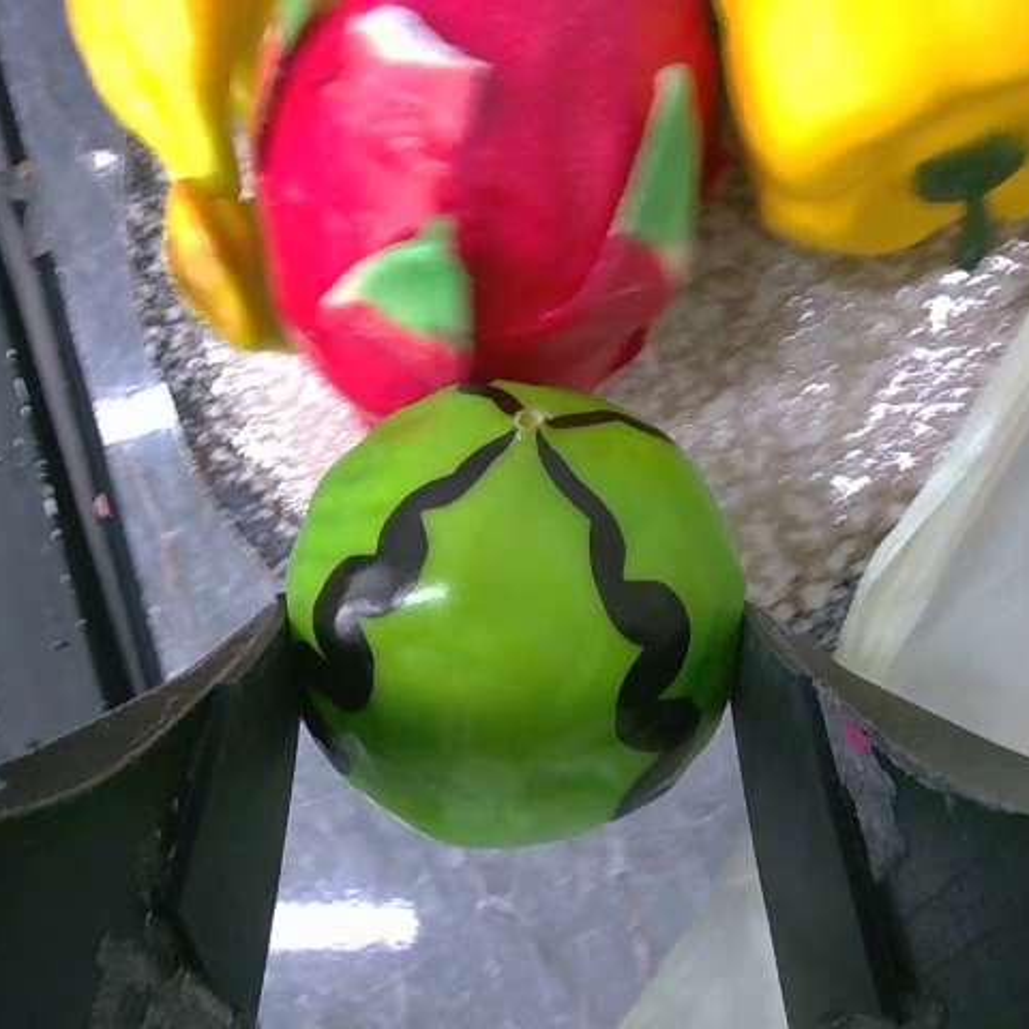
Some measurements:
Would you say the green fruit at <517, 584> is wider than 0.04 meters?
A) Yes B) No
A

